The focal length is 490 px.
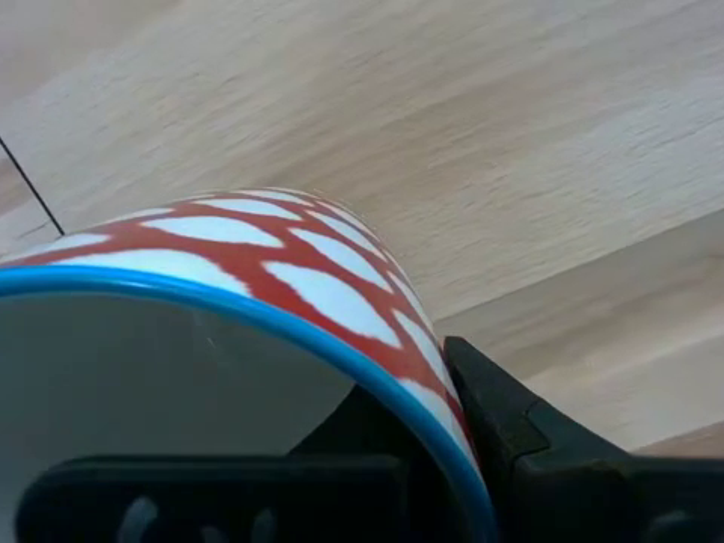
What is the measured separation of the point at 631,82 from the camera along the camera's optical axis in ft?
0.46

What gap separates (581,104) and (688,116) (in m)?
0.03

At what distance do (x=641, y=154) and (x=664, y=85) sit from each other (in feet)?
0.07

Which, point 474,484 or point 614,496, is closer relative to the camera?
point 614,496

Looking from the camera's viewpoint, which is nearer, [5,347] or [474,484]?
[474,484]

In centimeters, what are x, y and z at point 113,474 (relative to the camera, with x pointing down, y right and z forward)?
(1.5, -1.8, 3.6)

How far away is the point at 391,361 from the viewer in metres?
0.07

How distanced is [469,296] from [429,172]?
44 mm

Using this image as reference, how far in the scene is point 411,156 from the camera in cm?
15.2

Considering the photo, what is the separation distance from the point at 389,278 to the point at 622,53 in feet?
0.33

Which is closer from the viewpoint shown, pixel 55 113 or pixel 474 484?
pixel 474 484

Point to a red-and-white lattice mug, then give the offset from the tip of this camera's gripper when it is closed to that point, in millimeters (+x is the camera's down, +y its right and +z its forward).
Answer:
(281, 279), offset (-19, -27, -41)

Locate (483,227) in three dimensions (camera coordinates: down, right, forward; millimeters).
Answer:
(-14, 40, 157)

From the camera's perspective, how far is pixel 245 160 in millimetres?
158

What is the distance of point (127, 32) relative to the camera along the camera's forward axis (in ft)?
0.49

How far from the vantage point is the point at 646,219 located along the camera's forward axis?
151 millimetres

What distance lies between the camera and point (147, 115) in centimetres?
15.7

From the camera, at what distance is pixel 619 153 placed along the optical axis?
145 millimetres
